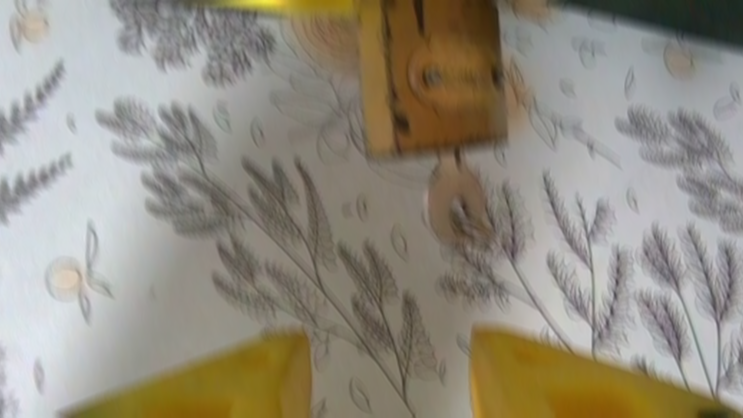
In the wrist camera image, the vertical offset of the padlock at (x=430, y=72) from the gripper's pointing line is 2 in up.
